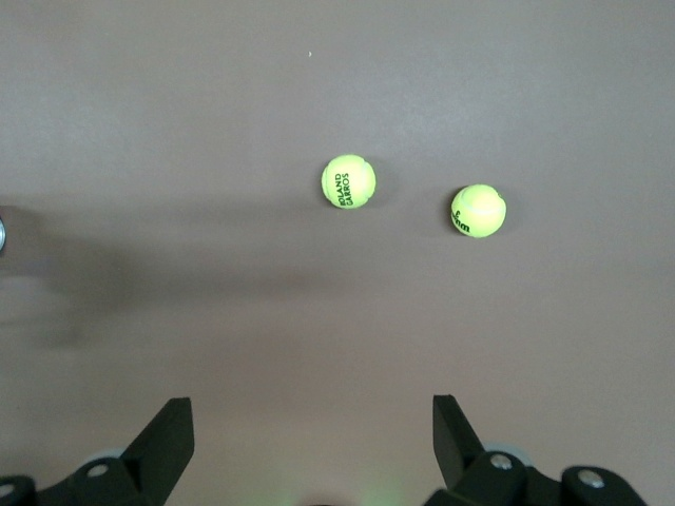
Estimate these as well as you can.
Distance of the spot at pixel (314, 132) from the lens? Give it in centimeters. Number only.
54.2
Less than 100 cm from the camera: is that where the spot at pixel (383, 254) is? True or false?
True.
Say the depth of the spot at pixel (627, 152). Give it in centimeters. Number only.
53.4
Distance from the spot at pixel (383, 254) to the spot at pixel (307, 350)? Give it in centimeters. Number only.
18.7
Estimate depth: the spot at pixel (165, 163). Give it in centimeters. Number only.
55.8
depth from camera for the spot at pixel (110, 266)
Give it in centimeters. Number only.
59.7
